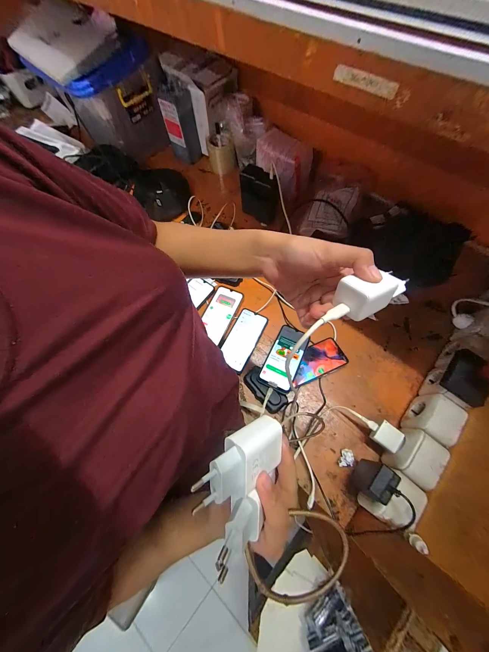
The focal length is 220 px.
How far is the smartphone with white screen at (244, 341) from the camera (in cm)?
55.3
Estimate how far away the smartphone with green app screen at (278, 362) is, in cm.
51.4
